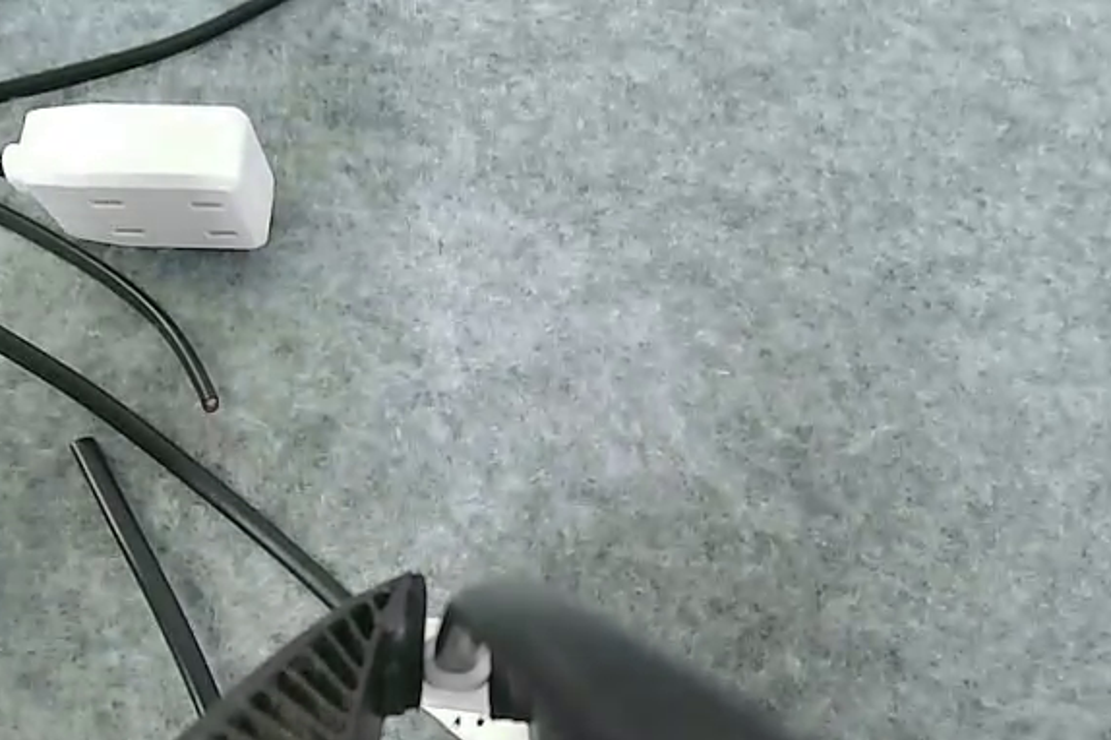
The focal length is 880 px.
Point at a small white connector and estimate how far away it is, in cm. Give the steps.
Pixel: (155, 175)
Opposite edges: (136, 244), (140, 105)
Apparent size = sqrt((140 - 136)^2 + (244 - 105)^2) = 139 px
Real size: about 3.3 cm
Depth = focal length * real size / apparent size = 880 * 3.3 / 139 = 20.9 cm
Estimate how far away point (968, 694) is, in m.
0.197
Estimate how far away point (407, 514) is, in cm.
20.1
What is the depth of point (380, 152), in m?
0.231
